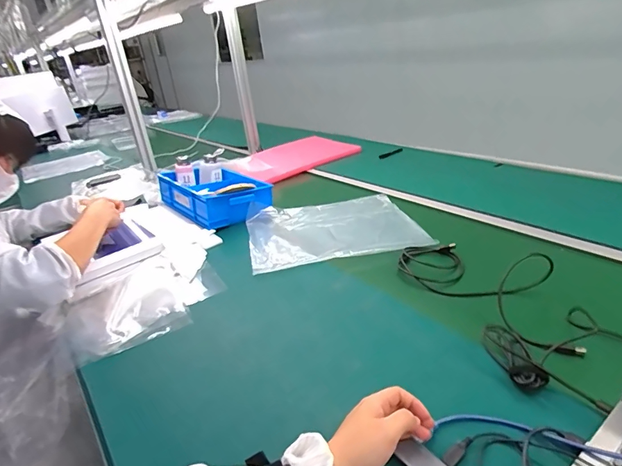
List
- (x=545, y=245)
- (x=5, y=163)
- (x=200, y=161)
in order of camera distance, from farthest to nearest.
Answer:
(x=200, y=161) > (x=5, y=163) > (x=545, y=245)

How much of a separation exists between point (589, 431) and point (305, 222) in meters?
0.795

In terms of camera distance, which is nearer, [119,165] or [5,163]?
[5,163]

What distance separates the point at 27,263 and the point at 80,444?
0.476 meters

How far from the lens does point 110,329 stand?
2.399ft

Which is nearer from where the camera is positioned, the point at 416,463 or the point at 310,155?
the point at 416,463

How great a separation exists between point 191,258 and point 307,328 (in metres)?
0.414

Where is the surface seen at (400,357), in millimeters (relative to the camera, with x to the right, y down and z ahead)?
(129, 177, 576)

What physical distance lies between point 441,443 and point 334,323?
25.9 cm

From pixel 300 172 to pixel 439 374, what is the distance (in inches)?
46.45

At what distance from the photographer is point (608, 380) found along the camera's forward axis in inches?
20.14

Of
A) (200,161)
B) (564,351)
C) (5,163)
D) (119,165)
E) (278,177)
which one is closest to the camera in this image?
(564,351)

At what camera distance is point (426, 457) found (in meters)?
0.422

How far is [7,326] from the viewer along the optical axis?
0.921 metres

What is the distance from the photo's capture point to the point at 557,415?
1.460ft

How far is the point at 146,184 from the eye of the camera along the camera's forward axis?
5.907 ft

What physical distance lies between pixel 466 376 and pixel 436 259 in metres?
0.329

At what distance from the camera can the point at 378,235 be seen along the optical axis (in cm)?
96.1

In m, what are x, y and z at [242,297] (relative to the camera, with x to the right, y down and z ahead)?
(-0.124, 0.119, 0.758)

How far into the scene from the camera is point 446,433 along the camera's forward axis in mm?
447

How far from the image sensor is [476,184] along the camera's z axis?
1.507m

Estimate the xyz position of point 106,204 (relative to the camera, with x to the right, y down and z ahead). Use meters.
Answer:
(-0.499, -0.071, 1.030)

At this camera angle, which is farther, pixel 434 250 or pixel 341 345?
pixel 434 250
